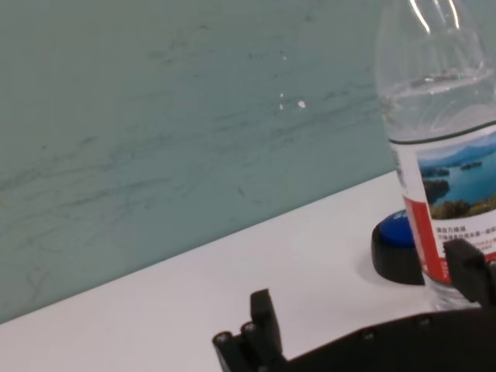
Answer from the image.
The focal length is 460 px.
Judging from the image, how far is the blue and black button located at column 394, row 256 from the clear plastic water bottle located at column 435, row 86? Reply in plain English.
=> approx 15.4 cm
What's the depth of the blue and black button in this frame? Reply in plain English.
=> 35.4 cm or so.
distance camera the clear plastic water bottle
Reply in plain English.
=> Approximately 23.9 cm.
